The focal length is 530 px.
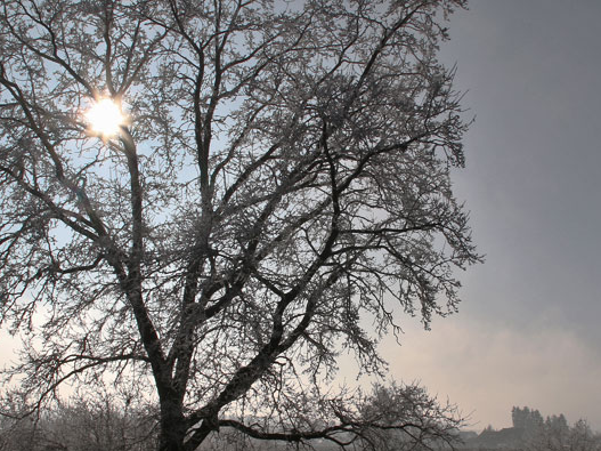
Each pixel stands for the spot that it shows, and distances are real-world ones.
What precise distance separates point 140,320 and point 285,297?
2.87m

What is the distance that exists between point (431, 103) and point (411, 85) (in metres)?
1.46

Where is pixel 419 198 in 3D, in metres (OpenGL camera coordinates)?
(1.99, 0.45, -8.77)

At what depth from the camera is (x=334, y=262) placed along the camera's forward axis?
875cm

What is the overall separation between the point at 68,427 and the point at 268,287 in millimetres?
4918

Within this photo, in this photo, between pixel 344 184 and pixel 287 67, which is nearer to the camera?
pixel 344 184

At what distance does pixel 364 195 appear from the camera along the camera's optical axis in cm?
978

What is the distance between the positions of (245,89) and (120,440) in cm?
738

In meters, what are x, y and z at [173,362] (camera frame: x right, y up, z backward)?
(-2.05, -2.24, -8.79)

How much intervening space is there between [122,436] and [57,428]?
1.52 meters

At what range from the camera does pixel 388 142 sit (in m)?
8.32

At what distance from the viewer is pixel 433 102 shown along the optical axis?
8.12 meters

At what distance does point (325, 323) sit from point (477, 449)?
34.8 meters

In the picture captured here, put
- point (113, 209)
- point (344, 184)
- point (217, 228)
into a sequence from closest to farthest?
point (217, 228)
point (344, 184)
point (113, 209)

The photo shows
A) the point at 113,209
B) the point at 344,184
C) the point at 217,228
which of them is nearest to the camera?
the point at 217,228

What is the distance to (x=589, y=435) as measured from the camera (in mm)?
29593

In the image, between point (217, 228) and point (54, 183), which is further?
point (54, 183)

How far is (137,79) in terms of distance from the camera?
12002 millimetres

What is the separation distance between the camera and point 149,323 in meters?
9.50

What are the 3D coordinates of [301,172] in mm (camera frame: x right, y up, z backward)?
(41, 853, -8765)

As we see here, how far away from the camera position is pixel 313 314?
8.57 meters

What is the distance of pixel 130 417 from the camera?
379 inches

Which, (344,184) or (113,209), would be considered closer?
(344,184)
